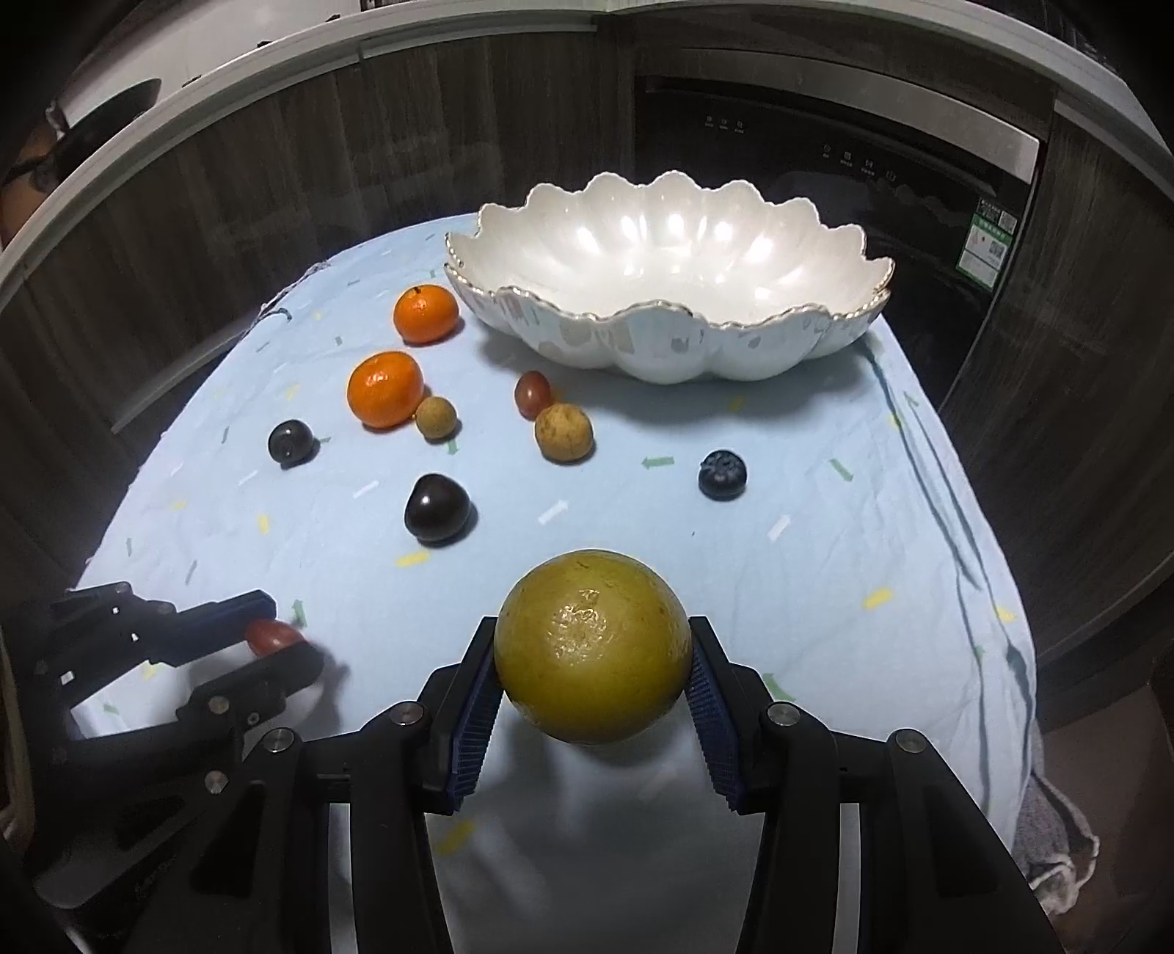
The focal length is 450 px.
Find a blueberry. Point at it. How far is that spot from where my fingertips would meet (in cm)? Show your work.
Where the fingertips would meet: at (594, 630), depth ≈ 12.9 cm
Blueberry: at (723, 474), depth ≈ 18.4 cm
Ahead = object depth − fingertip depth = 18.4 − 12.9 = 5.5 cm
Right of the fingertips ≈ 5.5 cm
Down from the fingertips ≈ -5.0 cm
Straight-line distance = √(ahead² + right² + down²) = √(5.5² + 5.5² + (-5.0)²) = 9.2 cm
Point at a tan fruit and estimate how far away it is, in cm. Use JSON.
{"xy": [563, 434], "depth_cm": 19.7}
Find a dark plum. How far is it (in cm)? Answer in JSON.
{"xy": [435, 508], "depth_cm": 17.3}
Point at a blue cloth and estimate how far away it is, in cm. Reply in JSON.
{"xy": [844, 587], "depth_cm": 15.8}
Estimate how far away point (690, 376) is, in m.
0.20
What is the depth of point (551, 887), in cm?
10.1
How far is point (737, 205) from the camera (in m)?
0.31
